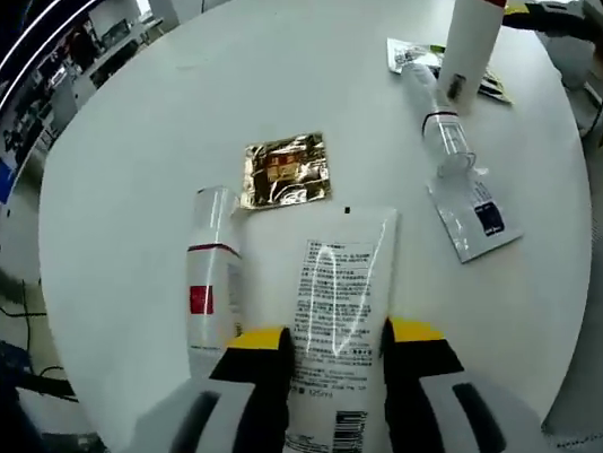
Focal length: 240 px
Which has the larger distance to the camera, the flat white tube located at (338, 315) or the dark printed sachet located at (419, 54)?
The dark printed sachet.
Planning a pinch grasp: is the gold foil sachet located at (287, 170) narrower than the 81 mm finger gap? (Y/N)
Y.
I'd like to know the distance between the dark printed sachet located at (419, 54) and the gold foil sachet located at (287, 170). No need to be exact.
242 mm.
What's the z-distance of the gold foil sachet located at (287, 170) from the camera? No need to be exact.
171 mm.
